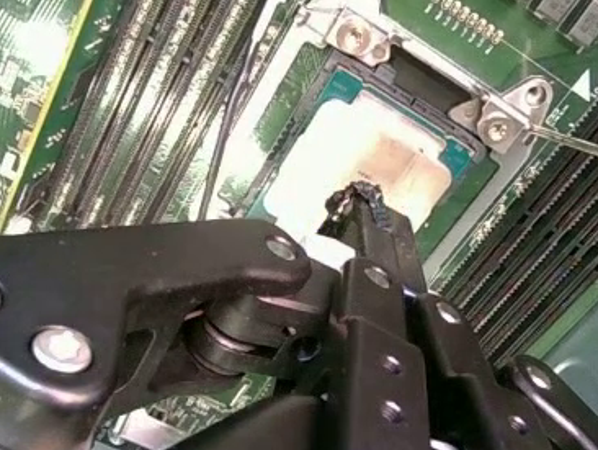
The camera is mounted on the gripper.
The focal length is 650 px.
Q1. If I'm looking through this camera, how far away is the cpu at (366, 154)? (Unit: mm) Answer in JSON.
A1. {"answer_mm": 181}

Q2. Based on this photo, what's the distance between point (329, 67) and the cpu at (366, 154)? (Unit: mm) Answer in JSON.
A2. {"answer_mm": 25}

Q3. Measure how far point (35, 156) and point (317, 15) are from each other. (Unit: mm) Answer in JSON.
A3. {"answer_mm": 80}

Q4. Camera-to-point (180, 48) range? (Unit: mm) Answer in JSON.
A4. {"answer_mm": 177}

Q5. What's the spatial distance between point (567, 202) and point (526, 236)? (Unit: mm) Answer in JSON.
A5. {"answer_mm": 16}

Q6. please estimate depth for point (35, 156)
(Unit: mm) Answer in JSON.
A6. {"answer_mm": 165}

